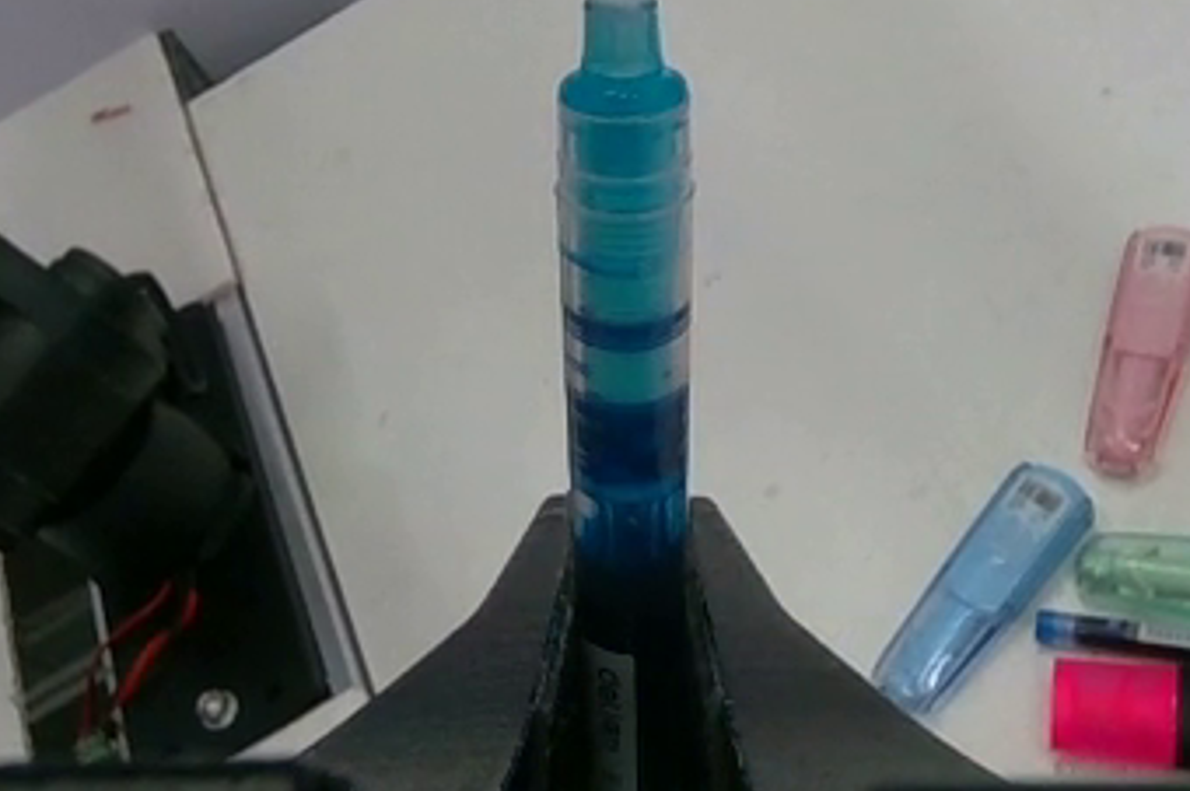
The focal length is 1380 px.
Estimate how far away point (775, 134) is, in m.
0.532
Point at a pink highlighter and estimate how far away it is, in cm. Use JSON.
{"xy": [1163, 281], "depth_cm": 42.8}
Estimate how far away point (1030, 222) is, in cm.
47.2
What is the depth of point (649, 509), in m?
0.113
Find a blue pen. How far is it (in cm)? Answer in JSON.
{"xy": [1030, 526], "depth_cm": 39.8}
